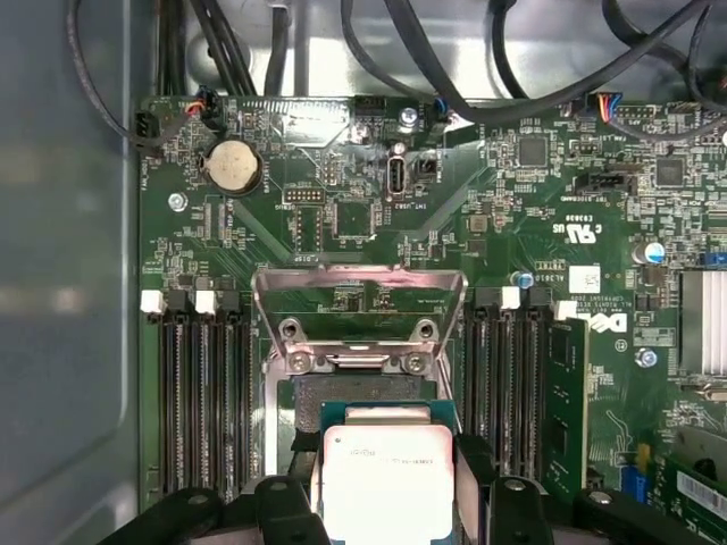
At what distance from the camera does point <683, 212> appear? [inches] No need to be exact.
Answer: 7
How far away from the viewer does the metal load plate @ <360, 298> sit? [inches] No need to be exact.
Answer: 7
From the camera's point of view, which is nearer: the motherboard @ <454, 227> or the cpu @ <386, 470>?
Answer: cpu
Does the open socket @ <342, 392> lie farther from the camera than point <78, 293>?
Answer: yep
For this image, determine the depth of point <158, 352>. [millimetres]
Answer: 185
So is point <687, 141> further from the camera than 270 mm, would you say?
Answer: nope
